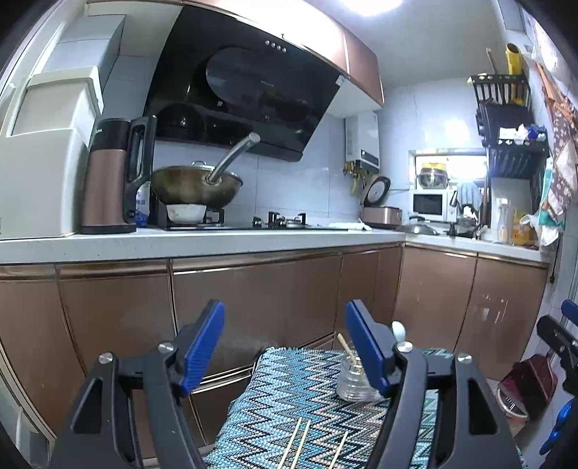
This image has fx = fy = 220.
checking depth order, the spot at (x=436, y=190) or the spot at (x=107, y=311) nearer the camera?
the spot at (x=107, y=311)

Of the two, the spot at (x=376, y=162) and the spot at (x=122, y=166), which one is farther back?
the spot at (x=376, y=162)

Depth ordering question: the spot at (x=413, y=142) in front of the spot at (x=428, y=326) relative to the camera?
nope

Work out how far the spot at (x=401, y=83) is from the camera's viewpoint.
1.53 m

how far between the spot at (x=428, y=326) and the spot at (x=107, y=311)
1.38 m

